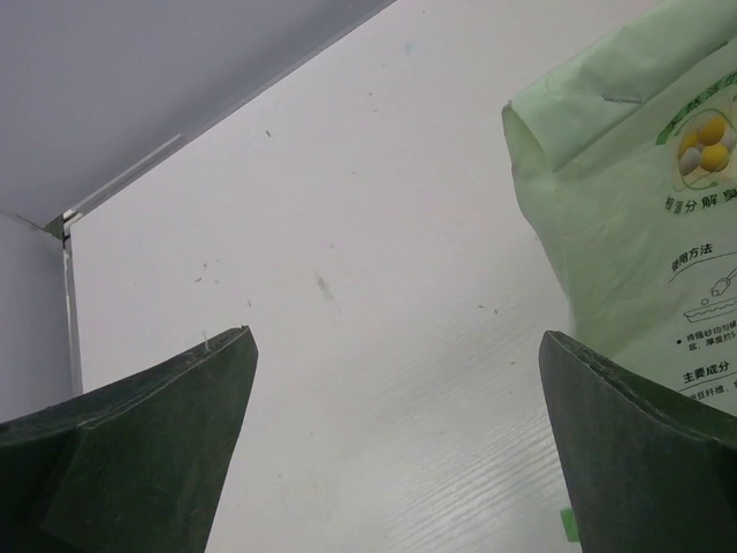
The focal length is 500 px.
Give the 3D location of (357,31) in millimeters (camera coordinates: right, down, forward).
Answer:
(-11, -266, 548)

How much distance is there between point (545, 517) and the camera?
0.291 meters

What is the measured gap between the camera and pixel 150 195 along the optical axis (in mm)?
588

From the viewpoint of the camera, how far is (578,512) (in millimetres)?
110

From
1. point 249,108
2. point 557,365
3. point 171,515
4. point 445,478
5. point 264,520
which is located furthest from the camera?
point 249,108

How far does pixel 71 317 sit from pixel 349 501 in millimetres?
400

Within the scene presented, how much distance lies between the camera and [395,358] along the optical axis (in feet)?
1.233

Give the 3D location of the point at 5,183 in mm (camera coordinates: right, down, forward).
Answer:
(-410, -105, 603)

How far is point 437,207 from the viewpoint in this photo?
16.27 inches

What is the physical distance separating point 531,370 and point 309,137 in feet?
1.061

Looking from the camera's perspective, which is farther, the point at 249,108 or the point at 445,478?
the point at 249,108

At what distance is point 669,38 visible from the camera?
0.391 feet

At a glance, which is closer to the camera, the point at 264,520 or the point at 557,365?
the point at 557,365

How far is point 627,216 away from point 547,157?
4.3cm

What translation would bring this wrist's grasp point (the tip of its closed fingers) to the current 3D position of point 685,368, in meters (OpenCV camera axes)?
(0.114, 0.017, 0.033)

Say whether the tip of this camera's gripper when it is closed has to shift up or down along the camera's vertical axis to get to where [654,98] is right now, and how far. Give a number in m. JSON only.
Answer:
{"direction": "up", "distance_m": 0.066}

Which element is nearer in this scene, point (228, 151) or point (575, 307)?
point (575, 307)

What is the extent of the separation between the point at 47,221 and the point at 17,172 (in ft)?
0.266

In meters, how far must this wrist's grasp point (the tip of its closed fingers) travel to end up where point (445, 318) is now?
0.227

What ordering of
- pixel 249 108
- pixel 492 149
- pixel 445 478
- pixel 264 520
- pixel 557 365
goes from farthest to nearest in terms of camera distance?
pixel 249 108 > pixel 492 149 > pixel 264 520 > pixel 445 478 > pixel 557 365

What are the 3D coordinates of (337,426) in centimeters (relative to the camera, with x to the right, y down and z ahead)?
(-2.2, 11.2, 37.4)

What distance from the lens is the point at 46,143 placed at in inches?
22.92

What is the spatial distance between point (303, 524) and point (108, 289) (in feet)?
1.116

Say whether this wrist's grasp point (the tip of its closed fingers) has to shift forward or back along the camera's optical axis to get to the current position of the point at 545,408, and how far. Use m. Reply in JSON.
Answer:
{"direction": "forward", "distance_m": 0.166}

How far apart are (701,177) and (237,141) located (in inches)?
19.25

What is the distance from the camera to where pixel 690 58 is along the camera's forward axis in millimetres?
124

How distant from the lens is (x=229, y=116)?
583 mm
